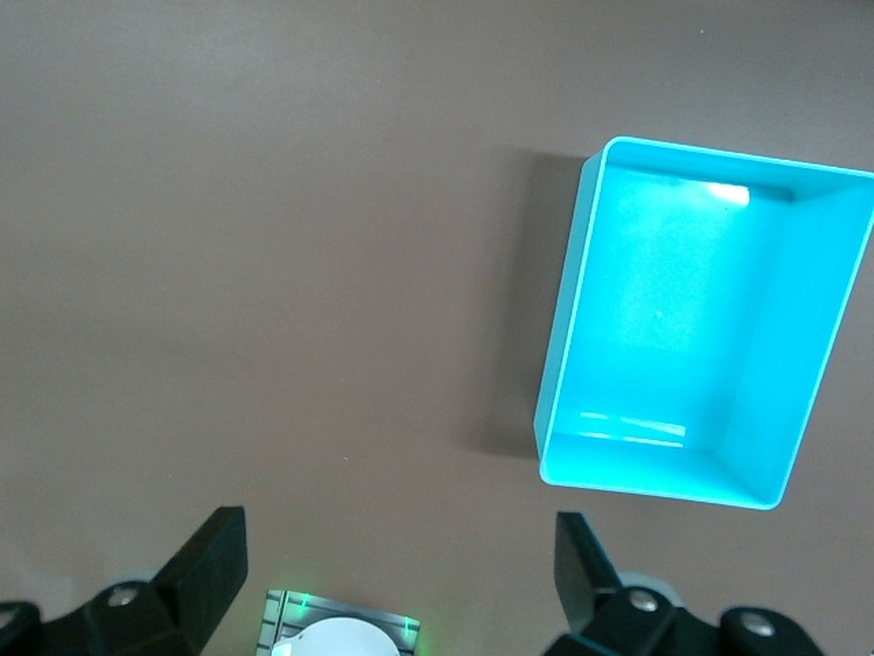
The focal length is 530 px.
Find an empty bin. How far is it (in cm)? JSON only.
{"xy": [563, 328], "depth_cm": 48.5}
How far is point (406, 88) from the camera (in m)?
0.516
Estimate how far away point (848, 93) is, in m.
0.514
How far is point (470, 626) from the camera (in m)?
0.665
